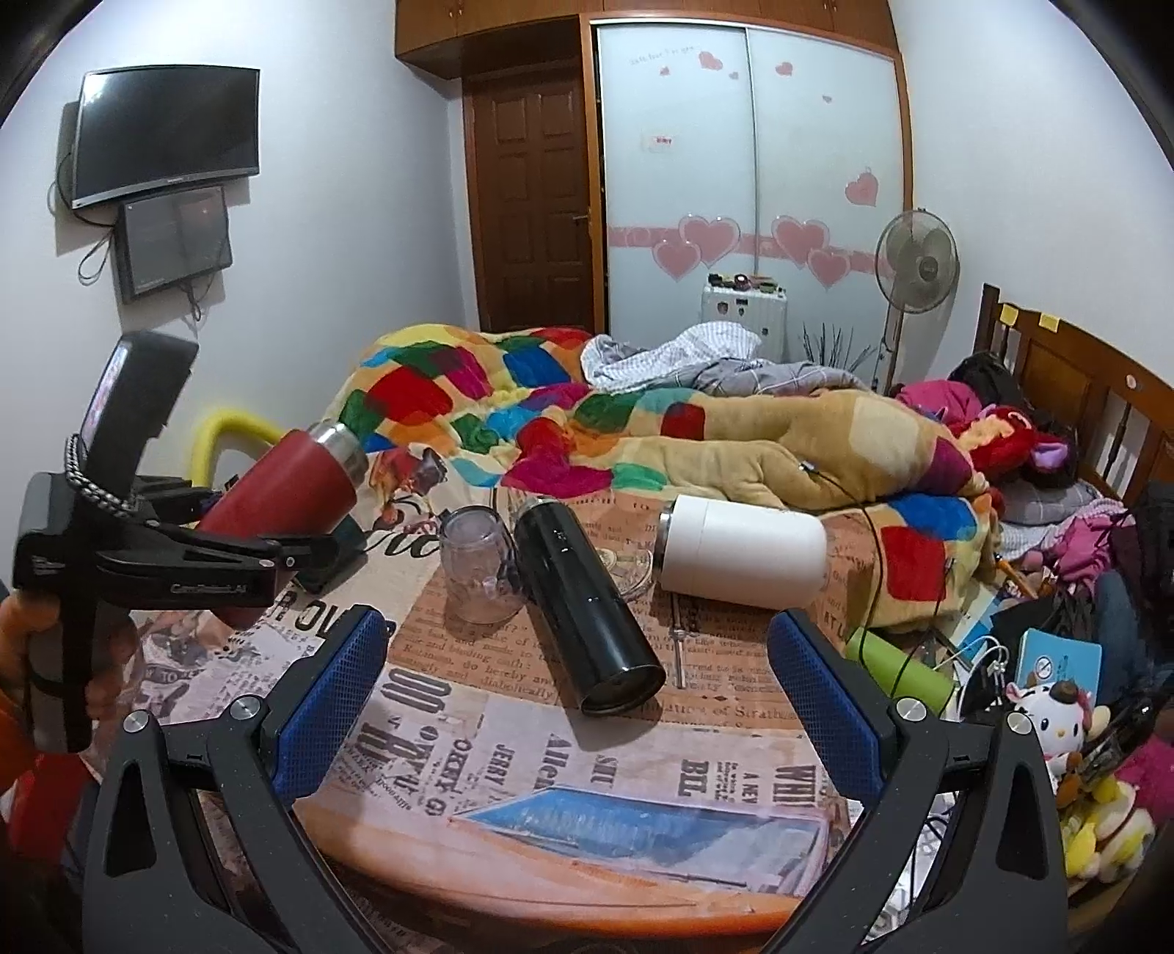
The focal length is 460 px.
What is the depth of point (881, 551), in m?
0.500
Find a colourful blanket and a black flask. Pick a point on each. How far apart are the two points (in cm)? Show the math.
Colourful blanket: pixel (588, 419), depth: about 86.3 cm
Black flask: pixel (588, 610), depth: about 31.0 cm
Difference across the image: about 21.4 cm
Depth difference = 86.3 - 31.0 = 55.3 cm
Straight-line distance = sqrt(difference across the image^2 + depth difference^2) = sqrt(21.4^2 + 55.3^2) = 59.3 cm
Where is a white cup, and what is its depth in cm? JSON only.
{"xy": [745, 551], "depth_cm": 32.7}
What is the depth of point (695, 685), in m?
0.310
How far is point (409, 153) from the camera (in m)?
1.872
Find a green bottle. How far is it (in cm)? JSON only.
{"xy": [899, 668], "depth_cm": 39.5}
